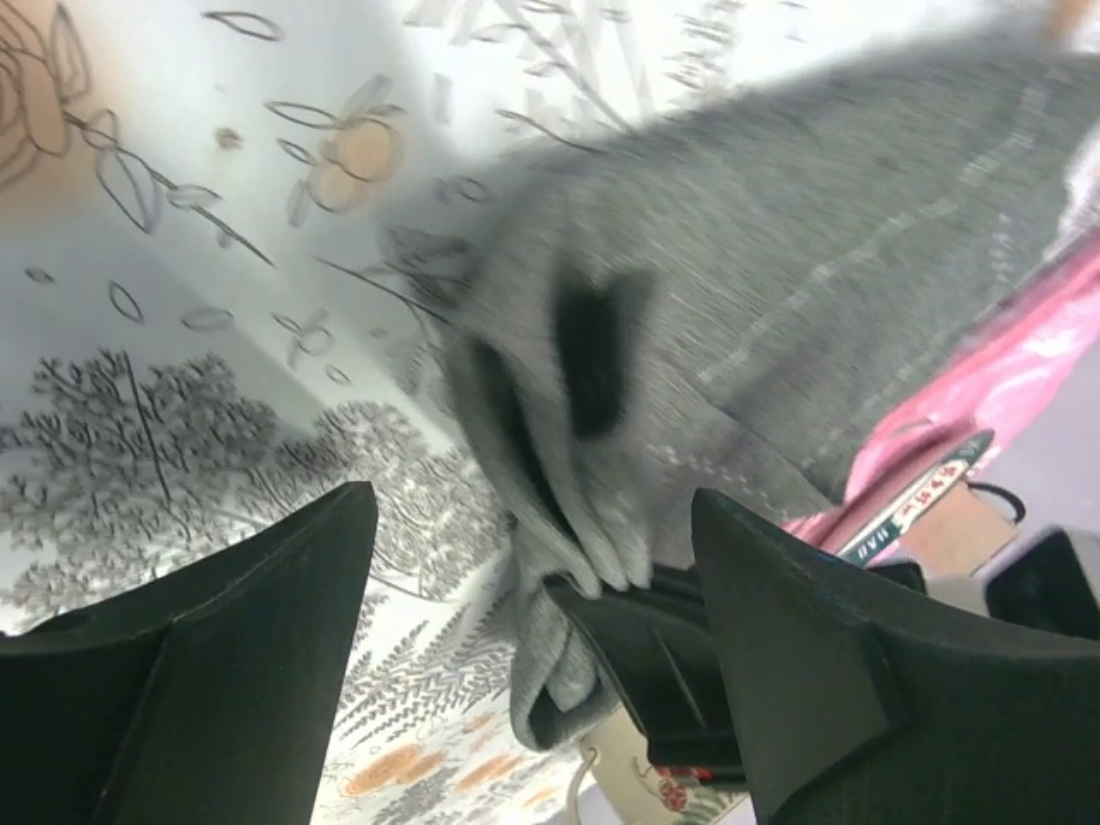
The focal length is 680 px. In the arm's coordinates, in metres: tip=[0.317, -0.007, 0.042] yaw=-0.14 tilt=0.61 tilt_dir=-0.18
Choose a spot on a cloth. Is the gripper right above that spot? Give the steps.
Cloth: pixel (715, 301)
Going straight down, the gripper lands at: (474, 429)
Error right in the picture ≈ 0.073 m
Error up in the picture ≈ 0.006 m
Picture right, in the arm's axes = (cos(yaw), sin(yaw)) = (cos(-0.14), sin(-0.14)) = (0.990, -0.140)
Picture up, in the arm's axes = (-sin(yaw), cos(yaw)) = (0.140, 0.990)
Move = error right × picture right + error up × picture up = 0.073 × (0.990, -0.140) + 0.006 × (0.140, 0.990) = (0.073, -0.004) m
Goal = tip + move = (0.317, -0.007) + (0.073, -0.004) = (0.390, -0.011) m
Length of the move = √(0.073² + (-0.004)²) = 0.073 m
Lined up (within 0.02 m)? 0.073 ≥ 0.02, so no
